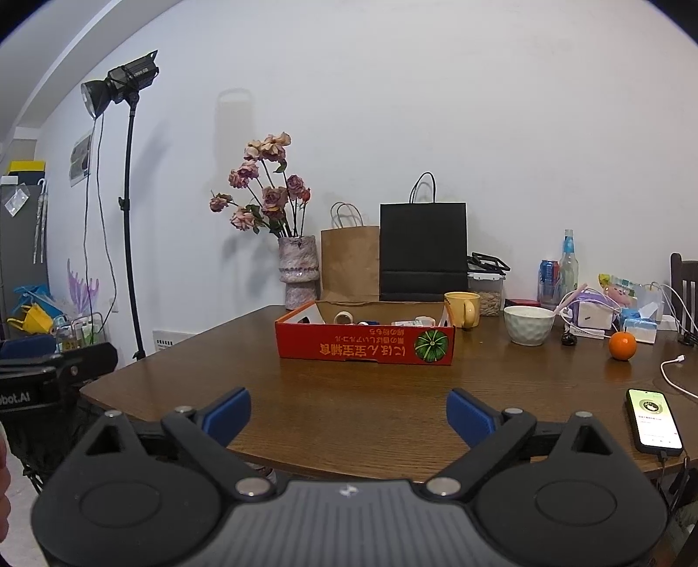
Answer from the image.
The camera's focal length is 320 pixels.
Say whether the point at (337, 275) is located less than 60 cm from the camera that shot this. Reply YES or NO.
NO

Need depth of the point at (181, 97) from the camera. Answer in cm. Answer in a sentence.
The z-distance from the camera to the point at (181, 97) is 114.1 cm.

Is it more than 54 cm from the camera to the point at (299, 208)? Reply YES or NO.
YES

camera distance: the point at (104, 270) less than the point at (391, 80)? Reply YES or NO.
NO

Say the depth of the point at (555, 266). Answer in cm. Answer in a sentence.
From the lens, the point at (555, 266) is about 84.0 cm away.

